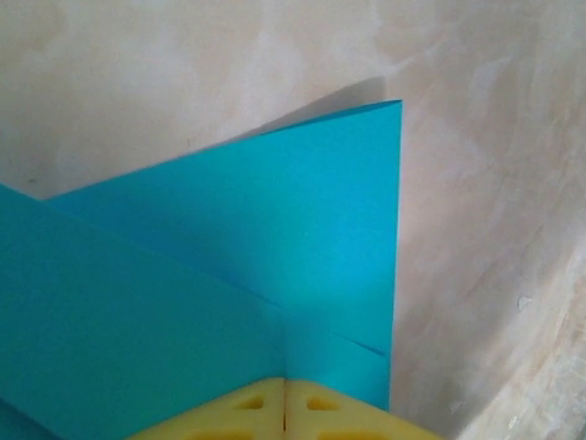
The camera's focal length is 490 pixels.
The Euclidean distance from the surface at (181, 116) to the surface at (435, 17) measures 6.4 centimeters.
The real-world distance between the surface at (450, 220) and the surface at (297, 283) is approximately 6.0 centimeters.
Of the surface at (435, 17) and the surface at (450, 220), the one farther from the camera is the surface at (450, 220).
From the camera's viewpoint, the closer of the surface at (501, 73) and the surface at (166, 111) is the surface at (166, 111).
